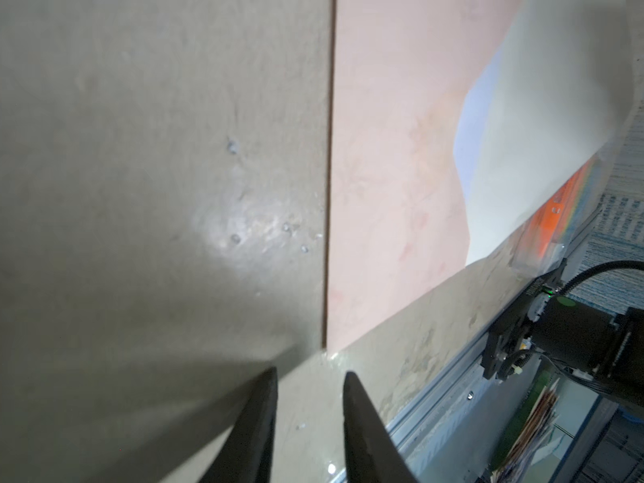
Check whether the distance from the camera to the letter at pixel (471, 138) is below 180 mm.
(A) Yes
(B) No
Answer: A
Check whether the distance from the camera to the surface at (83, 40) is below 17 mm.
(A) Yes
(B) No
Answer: B
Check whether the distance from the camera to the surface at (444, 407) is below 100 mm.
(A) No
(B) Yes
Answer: A
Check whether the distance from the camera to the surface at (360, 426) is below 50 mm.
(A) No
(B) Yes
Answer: A
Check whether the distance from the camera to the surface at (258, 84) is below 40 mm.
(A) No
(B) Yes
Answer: A
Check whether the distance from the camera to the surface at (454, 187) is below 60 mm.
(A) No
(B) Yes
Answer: A
